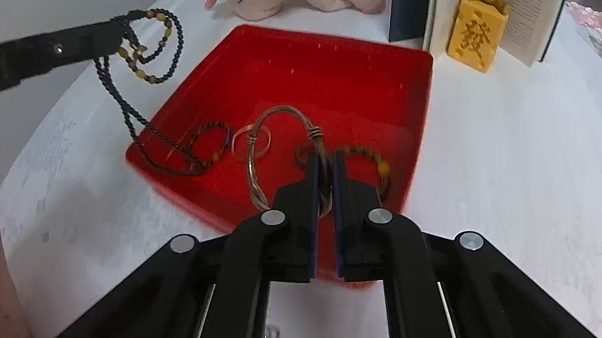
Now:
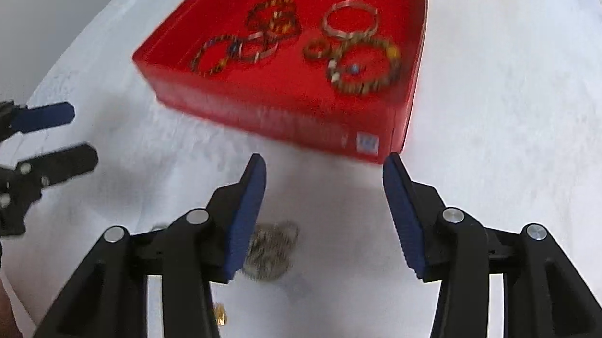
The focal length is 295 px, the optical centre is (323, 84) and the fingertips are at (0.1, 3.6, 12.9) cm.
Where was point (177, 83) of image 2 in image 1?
[167, 184]
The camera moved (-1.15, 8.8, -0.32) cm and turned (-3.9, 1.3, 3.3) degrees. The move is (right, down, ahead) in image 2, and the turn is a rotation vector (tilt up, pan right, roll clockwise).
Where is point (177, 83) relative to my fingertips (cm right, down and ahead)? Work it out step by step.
In image 1: (167, 184)
Lens distortion: too large to triangulate
Estimated depth ~ 22.5 cm
Right of the camera ~ -12.2 cm
Down from the camera ~ -0.1 cm
From the fingertips = (right, down, depth) - fingertips = (-12.2, -0.1, 22.5) - (0.1, 3.6, 12.9) = (-12.3, -3.7, 9.6) cm
Between the fingers? no
